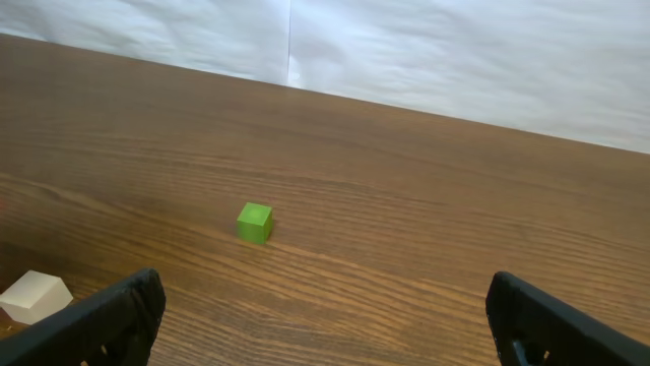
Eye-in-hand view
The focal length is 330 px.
To reach the horizontal middle of the picture, the white cube at [37, 296] must slide right.
In the camera's frame, moving the green cube at [256, 217] to where the white cube at [37, 296] is takes 13 cm left, 5 cm down and 9 cm back.
